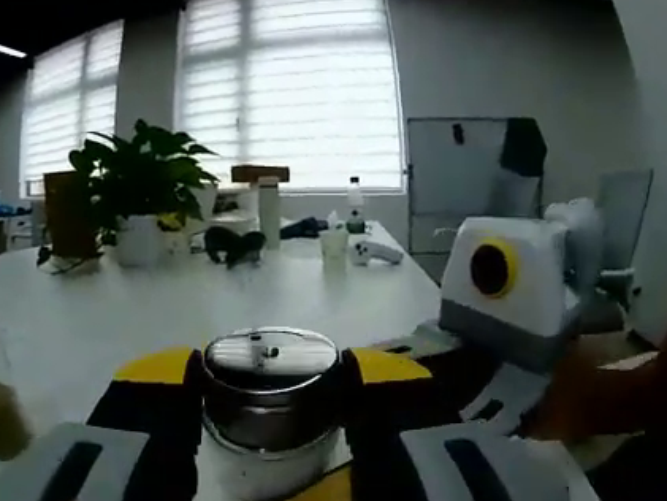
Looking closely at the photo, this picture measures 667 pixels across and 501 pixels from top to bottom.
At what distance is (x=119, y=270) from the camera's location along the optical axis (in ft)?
2.17

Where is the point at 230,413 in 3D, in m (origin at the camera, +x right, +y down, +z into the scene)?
(-0.028, 0.049, 0.086)

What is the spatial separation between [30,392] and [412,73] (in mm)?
2404

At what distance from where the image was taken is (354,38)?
205.0 cm

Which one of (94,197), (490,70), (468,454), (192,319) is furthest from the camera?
(490,70)

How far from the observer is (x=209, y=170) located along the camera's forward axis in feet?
7.59

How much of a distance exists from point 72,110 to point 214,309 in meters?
3.36

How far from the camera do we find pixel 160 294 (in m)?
0.54

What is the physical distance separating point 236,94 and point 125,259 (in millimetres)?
1920

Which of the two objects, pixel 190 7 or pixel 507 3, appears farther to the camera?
pixel 190 7

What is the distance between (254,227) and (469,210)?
55.21 inches

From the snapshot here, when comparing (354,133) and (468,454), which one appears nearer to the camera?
(468,454)

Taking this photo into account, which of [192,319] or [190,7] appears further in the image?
[190,7]

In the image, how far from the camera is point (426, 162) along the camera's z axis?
1.89 meters

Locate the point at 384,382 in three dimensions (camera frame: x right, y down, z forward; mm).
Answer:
(15, 37, 88)

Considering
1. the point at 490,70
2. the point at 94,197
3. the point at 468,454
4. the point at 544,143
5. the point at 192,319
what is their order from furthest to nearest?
the point at 490,70 > the point at 544,143 > the point at 94,197 > the point at 192,319 > the point at 468,454

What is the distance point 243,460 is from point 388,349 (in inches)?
3.95

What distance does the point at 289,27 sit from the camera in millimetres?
2071

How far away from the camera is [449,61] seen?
1.96 metres

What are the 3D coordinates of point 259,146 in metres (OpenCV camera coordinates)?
(-0.526, -0.743, 2.263)

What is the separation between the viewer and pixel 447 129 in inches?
72.75

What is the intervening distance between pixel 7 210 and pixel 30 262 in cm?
254.2

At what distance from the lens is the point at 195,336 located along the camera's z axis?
387 mm
